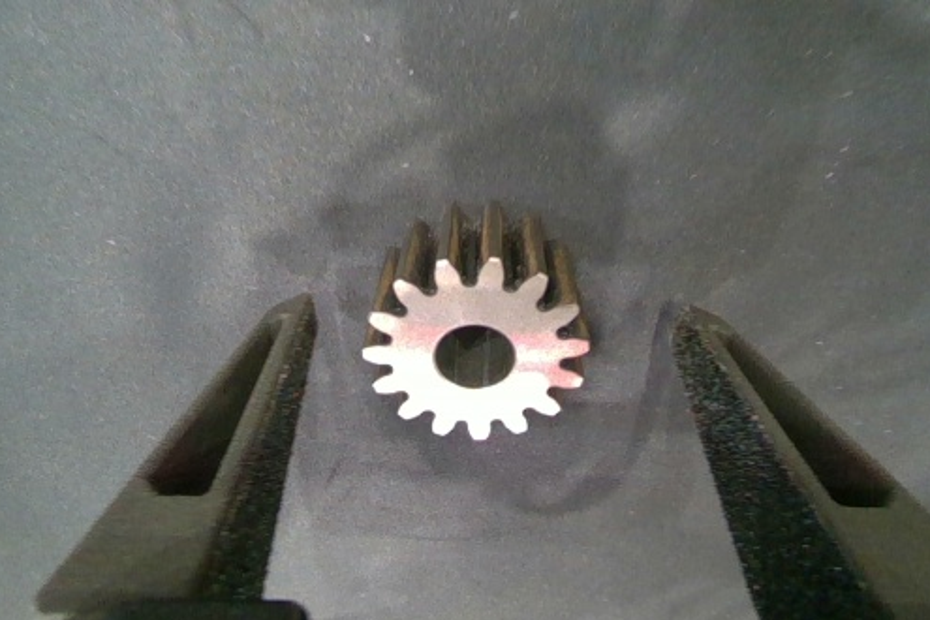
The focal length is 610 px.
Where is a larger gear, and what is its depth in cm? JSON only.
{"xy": [466, 297], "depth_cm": 10.2}
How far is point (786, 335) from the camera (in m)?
0.14
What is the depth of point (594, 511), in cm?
17.5
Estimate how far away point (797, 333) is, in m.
0.14
